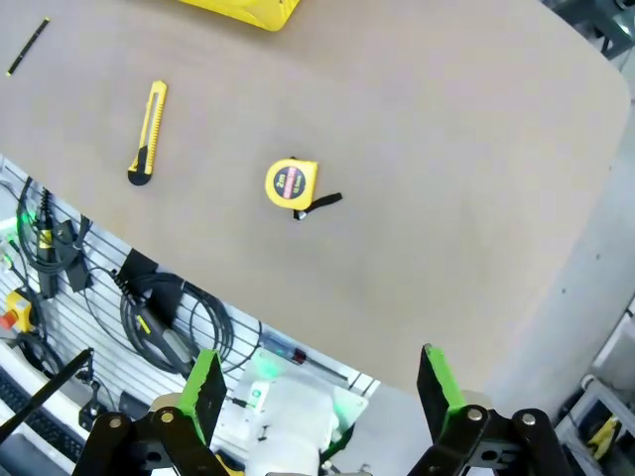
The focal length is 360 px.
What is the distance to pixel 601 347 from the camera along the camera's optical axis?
55.16 inches

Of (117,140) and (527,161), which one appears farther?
(117,140)

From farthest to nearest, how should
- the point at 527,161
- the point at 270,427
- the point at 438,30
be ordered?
1. the point at 270,427
2. the point at 527,161
3. the point at 438,30

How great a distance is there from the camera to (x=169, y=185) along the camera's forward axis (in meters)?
0.453

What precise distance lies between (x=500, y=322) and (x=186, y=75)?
547 millimetres

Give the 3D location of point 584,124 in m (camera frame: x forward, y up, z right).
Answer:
(0.386, 0.174, 0.374)

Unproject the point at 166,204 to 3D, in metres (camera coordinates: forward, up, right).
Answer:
(0.459, 0.059, -0.206)

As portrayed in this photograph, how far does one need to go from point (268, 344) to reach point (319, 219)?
0.305 m

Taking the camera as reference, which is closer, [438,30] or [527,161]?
[438,30]

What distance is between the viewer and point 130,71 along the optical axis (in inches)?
16.55

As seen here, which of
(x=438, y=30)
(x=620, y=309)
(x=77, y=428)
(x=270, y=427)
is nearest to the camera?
(x=438, y=30)

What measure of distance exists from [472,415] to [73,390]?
3.155 ft

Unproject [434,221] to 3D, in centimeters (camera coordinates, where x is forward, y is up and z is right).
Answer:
(43.6, 3.3, 14.5)

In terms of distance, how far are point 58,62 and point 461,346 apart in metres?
0.770

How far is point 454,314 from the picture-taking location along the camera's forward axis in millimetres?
461

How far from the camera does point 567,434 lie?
1323 millimetres

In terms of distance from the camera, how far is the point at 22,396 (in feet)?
2.232

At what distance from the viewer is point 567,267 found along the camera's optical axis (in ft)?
4.388

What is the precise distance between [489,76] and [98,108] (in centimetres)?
54.3

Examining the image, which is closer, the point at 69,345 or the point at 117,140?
the point at 117,140

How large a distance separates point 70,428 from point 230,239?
743 millimetres

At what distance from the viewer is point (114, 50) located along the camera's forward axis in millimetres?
414

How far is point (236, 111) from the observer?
424mm
